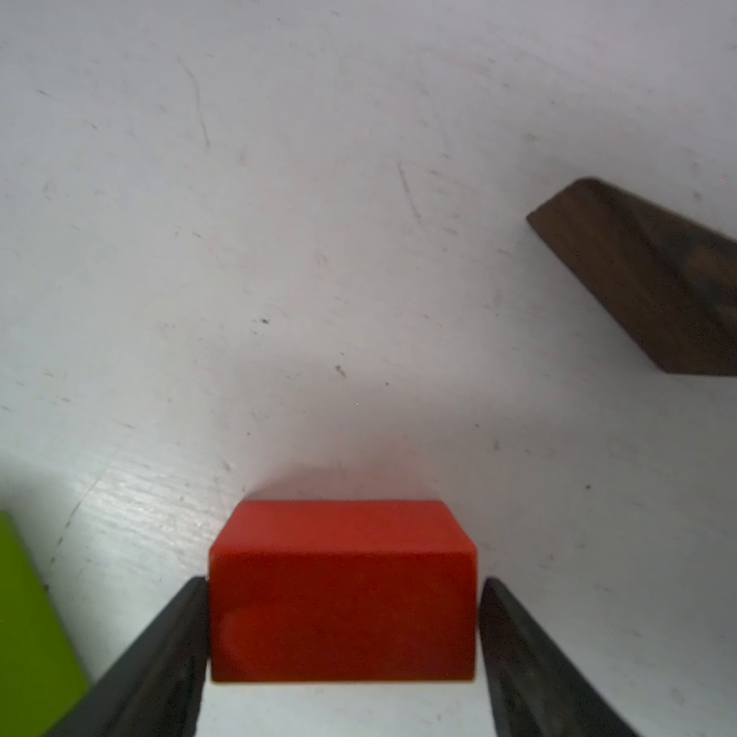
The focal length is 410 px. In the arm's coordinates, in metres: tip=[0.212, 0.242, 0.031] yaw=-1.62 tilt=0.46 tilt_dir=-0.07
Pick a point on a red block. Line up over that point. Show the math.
Red block: pixel (343, 584)
Going straight down, the gripper lands at: (339, 602)
Error right in the picture ≈ 0.001 m
Error up in the picture ≈ 0.008 m
Picture right, in the arm's axes = (cos(yaw), sin(yaw)) = (cos(-1.62), sin(-1.62)) = (-0.049, -0.999)
Picture up, in the arm's axes = (-sin(yaw), cos(yaw)) = (0.999, -0.049)
Move = error right × picture right + error up × picture up = 0.001 × (-0.049, -0.999) + 0.008 × (0.999, -0.049) = (0.008, -0.001) m
Goal = tip + move = (0.212, 0.242) + (0.008, -0.001) = (0.220, 0.241) m
Distance to move = √(0.008² + (-0.001)²) = 0.008 m
Lined up before moving (within 0.02 m)? 0.008 < 0.02, so yes
